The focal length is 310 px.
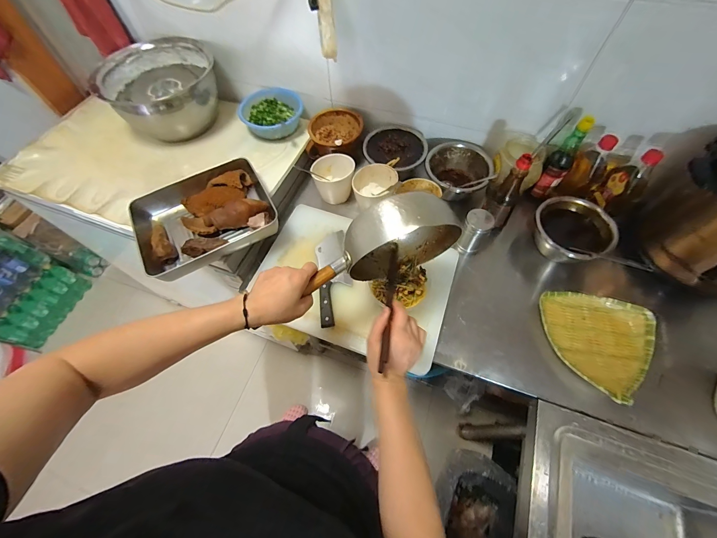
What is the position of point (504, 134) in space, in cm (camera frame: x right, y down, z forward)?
(37.1, -34.2, 77.4)

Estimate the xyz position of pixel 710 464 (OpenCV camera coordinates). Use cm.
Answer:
(60.8, 33.8, 52.8)

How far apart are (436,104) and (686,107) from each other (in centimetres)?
51.0

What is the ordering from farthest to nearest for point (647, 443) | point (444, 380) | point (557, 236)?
point (444, 380) > point (557, 236) > point (647, 443)

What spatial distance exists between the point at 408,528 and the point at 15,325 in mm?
1778

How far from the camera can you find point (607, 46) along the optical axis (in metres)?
0.644

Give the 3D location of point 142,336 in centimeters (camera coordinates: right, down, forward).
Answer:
(-24.1, 7.5, 34.0)

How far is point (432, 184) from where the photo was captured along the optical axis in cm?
74.9

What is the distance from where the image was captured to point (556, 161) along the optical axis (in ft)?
2.433

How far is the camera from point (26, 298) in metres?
1.294

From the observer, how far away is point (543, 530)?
50.0 cm

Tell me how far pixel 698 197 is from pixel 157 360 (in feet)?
3.159

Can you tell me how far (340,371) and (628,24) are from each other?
52.58 inches

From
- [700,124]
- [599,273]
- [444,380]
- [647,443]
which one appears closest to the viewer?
[647,443]

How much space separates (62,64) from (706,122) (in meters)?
2.200

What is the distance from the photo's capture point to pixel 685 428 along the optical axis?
0.623m

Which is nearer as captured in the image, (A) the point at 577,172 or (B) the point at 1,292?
(A) the point at 577,172

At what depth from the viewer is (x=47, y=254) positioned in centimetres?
133.7

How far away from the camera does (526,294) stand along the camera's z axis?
839 millimetres

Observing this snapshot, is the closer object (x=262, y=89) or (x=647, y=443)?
(x=647, y=443)

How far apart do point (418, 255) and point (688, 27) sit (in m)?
0.651

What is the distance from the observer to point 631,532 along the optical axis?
62.7 centimetres

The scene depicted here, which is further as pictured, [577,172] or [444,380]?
[444,380]
